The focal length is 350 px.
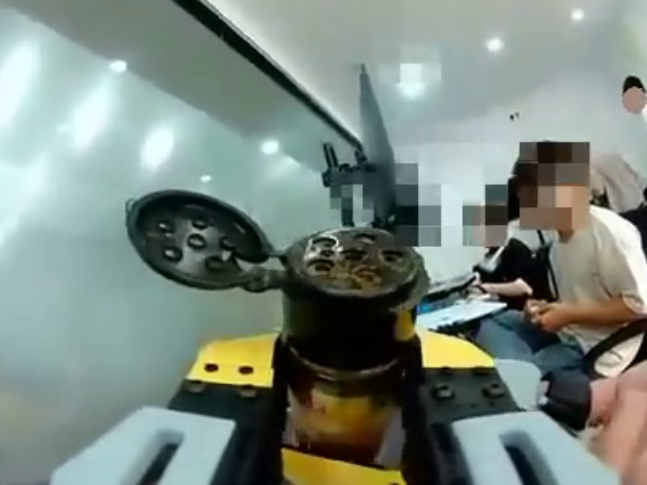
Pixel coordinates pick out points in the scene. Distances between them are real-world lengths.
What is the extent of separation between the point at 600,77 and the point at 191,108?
3.386 meters

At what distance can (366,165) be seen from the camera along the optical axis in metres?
1.002

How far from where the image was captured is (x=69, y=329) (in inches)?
20.09

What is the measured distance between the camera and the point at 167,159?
0.887 meters

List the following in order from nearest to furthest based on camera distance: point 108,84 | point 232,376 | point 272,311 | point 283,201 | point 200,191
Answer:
point 232,376, point 108,84, point 200,191, point 272,311, point 283,201

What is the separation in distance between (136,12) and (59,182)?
0.689 metres

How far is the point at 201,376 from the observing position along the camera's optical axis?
8.2cm

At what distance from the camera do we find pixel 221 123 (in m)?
1.187

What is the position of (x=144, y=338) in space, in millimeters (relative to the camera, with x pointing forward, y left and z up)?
(675, 393, -227)

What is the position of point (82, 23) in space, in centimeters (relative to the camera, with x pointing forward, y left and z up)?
(61.7, 66.4, 54.9)

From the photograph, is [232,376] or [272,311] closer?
[232,376]

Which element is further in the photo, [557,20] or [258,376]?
[557,20]

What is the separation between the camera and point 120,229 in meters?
0.688

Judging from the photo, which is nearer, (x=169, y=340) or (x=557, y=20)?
(x=169, y=340)

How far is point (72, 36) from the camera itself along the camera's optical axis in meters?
0.587

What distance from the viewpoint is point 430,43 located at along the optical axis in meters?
1.797

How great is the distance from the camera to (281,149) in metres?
1.598

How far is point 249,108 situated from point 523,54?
6.834ft

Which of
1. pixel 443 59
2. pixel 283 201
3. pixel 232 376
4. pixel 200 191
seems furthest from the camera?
pixel 443 59

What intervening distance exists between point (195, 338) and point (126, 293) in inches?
8.89

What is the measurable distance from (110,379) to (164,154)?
0.616m

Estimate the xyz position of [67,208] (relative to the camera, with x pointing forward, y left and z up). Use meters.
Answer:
(0.563, 0.523, 0.047)

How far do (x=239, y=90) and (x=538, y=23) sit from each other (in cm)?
203.7
